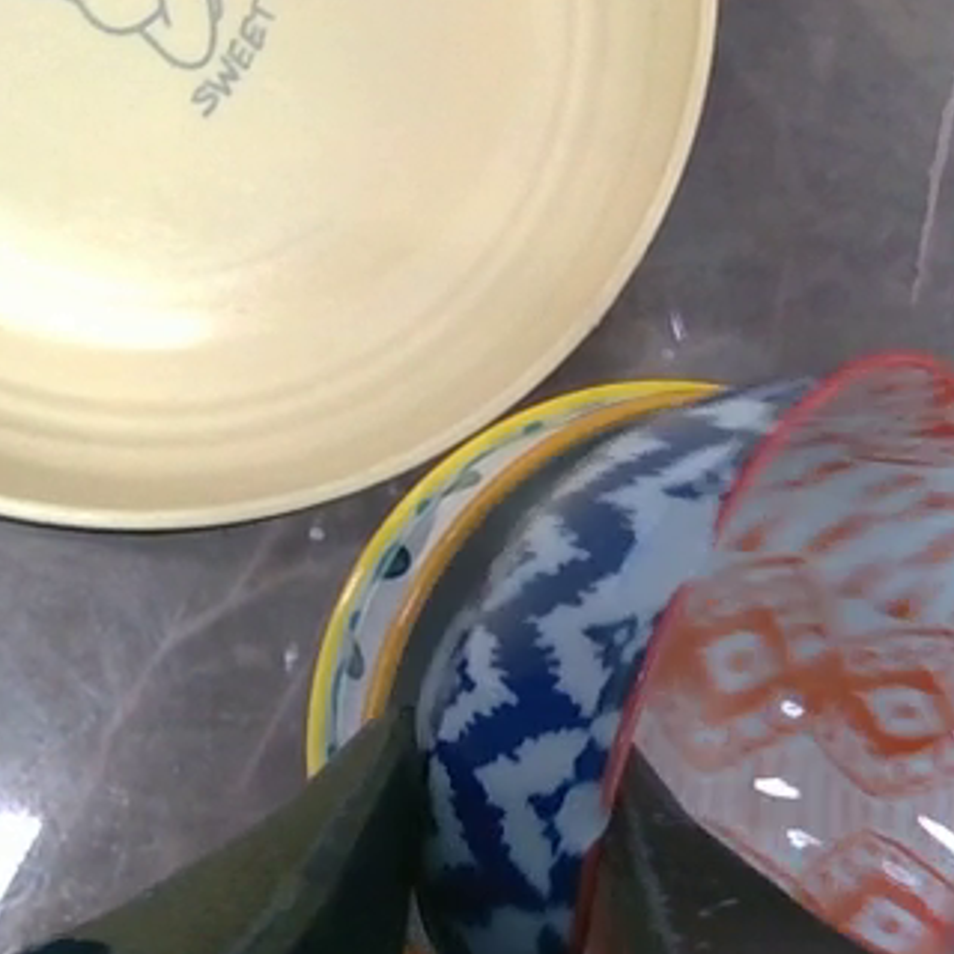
- Left or right: where is the yellow-orange plate at <79, 204> relative to the jaws?
= left
- Depth to the yellow-orange plate at <79, 204>, please. (Unit: m) Just the number.
= 0.204
